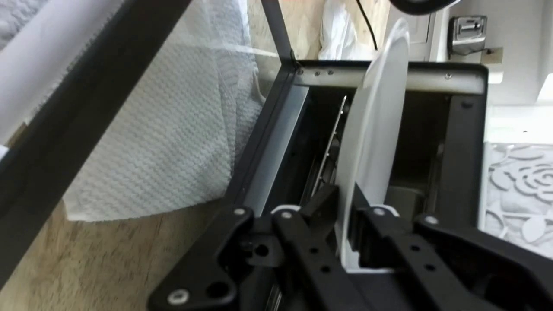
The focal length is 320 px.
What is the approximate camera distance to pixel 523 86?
1963 millimetres

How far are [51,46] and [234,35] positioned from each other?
147 millimetres

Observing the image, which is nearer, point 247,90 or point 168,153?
point 168,153

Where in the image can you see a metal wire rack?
[331,144]

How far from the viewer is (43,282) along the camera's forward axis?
178 millimetres

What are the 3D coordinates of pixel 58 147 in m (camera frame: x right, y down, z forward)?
(-0.089, -0.004, 0.128)

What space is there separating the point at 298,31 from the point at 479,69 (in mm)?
208

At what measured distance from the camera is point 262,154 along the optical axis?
0.301 meters

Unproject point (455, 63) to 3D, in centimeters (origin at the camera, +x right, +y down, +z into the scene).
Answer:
(15.7, -8.4, 28.2)

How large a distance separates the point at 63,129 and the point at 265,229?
3.59 inches

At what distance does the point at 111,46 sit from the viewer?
0.141 m

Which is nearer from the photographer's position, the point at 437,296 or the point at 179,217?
the point at 437,296

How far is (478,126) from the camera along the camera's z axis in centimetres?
25.5

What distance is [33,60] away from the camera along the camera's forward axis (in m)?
0.143

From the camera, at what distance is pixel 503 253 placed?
0.101 m

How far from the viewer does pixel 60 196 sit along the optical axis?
0.435 feet

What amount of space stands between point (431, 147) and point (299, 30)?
0.692ft

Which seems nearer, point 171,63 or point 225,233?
point 225,233
